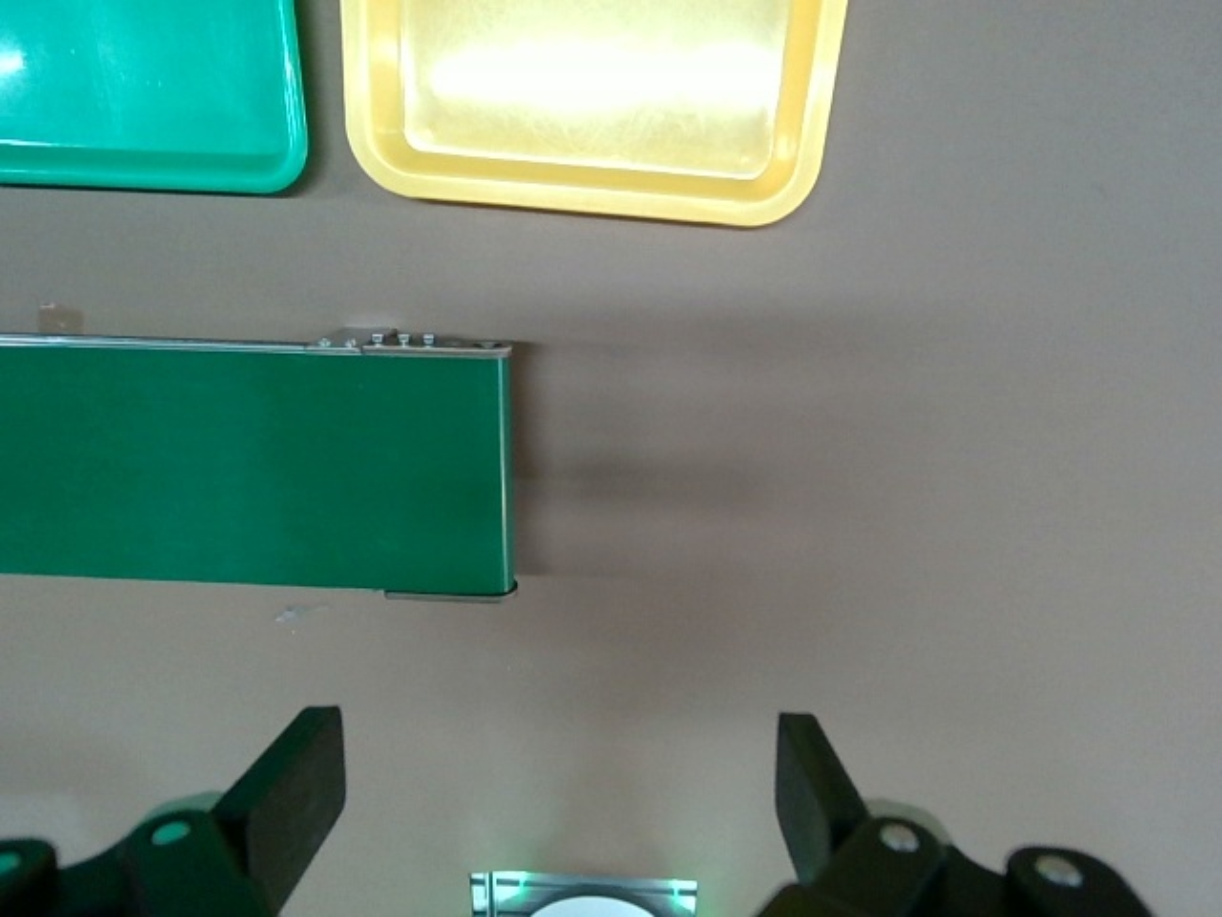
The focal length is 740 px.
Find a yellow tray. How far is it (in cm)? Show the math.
Location: (592, 115)
Opposite edges: (346, 113), (829, 113)
Size in the image = 829 − 346 = 483 px
Actual size ≈ 26.6 cm
Distance = focal length × actual size / size in the image = 740 × 26.6 / 483 = 40.8 cm
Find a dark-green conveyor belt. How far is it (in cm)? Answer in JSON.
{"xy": [247, 459], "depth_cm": 43.7}
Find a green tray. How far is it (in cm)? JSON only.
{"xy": [134, 115], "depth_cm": 43.5}
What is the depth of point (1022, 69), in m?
0.409
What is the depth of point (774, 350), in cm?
47.0
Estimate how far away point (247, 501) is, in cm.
44.6
